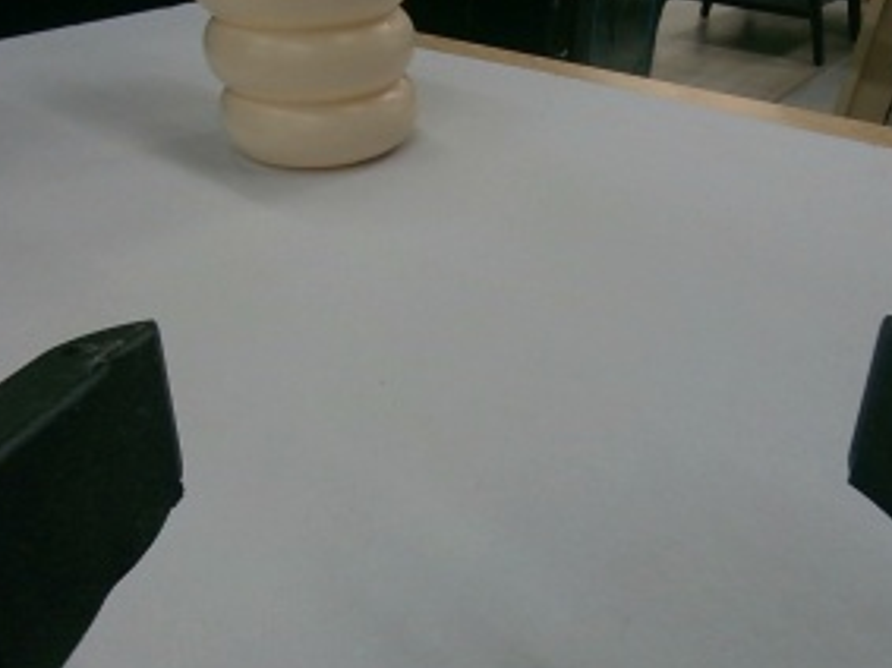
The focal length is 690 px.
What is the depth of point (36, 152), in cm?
36.1
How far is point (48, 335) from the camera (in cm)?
23.4
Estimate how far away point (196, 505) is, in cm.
17.7
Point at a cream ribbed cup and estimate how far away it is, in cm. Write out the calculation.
Pixel: (310, 80)
Opposite edges: (215, 74), (408, 74)
Size in the image = 408 − 215 = 193 px
Physical size ≈ 9.0 cm
Distance = focal length × physical size / size in the image = 690 × 9.0 / 193 = 32.2 cm
